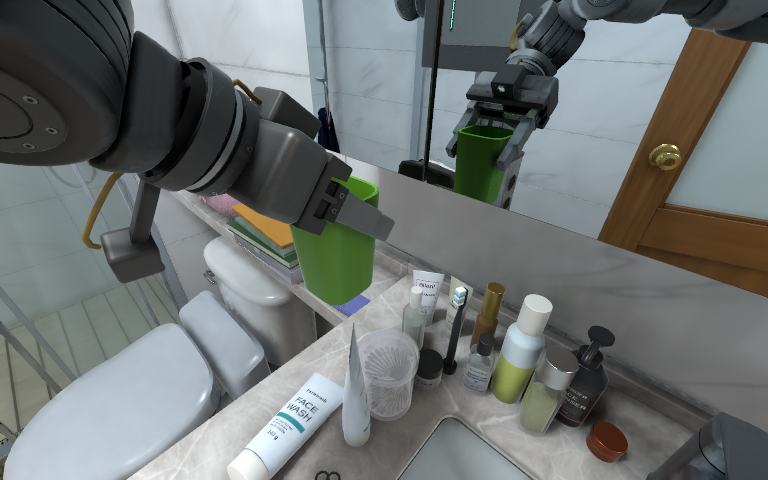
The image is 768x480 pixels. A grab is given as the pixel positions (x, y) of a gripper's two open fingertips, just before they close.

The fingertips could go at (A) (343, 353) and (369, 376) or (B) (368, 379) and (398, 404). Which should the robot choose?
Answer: A

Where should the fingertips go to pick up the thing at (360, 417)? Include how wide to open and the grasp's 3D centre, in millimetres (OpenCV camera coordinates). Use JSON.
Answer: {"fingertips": [[332, 384], [369, 355]], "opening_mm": 45, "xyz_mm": [-31, 125, 306]}

